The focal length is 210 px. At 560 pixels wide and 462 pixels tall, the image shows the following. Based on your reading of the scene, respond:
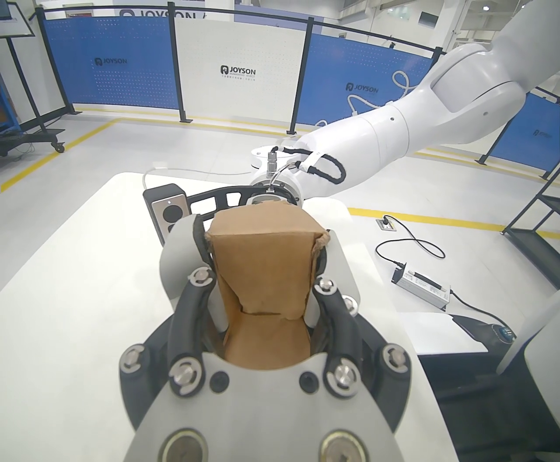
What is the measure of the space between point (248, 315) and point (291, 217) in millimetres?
64

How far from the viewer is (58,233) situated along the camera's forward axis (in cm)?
35.0

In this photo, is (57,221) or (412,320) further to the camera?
(57,221)

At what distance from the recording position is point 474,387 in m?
0.49

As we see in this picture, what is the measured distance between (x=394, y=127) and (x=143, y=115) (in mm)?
3311

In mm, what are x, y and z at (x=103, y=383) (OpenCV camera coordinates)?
(-178, 161, 212)

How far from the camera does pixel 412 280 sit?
42.70 inches

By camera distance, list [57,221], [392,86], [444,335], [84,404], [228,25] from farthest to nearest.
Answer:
[392,86] > [228,25] > [57,221] > [444,335] > [84,404]

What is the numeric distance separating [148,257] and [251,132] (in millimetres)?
2639

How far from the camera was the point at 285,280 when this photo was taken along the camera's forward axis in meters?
0.12

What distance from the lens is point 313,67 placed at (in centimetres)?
224.5

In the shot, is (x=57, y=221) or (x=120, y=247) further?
(x=57, y=221)

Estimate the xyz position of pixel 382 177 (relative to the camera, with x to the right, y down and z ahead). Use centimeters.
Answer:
(118.9, -59.4, 213.5)

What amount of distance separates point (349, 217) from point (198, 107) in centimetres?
279.9

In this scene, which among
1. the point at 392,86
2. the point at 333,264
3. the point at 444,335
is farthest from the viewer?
the point at 392,86

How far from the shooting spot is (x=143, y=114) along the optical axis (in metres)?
2.65

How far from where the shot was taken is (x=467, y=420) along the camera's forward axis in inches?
17.48

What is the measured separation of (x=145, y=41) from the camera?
2086 mm

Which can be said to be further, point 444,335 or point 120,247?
point 444,335

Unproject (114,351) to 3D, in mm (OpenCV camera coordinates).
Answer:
(-181, 138, 236)

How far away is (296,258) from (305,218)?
24mm

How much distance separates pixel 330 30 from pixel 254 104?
1.10 meters

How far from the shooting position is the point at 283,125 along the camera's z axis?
2.72 metres
